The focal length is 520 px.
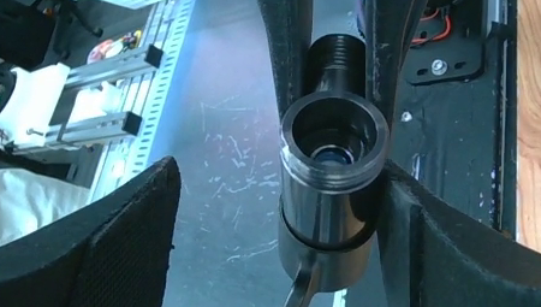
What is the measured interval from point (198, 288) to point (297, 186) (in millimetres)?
456

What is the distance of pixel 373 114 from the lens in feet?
0.405

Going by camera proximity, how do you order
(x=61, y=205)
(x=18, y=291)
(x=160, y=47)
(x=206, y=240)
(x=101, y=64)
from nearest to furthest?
1. (x=18, y=291)
2. (x=206, y=240)
3. (x=160, y=47)
4. (x=101, y=64)
5. (x=61, y=205)

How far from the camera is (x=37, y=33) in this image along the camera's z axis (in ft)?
11.124

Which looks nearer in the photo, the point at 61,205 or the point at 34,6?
the point at 61,205

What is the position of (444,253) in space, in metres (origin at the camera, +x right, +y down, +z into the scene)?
(0.027, 0.016, 0.082)

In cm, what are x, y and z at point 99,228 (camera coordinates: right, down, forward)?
(-3.0, 1.3, 9.5)

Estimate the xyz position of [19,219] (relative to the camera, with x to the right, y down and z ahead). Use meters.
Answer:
(-0.453, 0.117, 0.976)

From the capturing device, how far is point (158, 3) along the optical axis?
2.832 ft

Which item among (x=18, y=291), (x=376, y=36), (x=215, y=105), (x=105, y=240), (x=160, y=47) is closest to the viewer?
(x=18, y=291)

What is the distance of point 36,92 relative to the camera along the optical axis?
924 millimetres

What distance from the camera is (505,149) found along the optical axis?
38.4 cm

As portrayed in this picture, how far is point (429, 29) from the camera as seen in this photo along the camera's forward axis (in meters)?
0.457

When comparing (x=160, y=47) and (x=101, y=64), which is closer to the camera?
(x=160, y=47)

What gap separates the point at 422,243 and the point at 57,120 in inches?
36.72

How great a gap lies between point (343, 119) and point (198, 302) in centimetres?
45.5

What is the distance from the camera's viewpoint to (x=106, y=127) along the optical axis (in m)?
0.767

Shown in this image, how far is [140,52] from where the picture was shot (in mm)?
785

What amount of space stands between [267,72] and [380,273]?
282 mm

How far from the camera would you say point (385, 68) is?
0.132 metres

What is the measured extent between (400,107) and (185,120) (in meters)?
0.319

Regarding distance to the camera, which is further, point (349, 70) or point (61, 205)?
point (61, 205)

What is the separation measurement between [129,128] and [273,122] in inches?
10.50
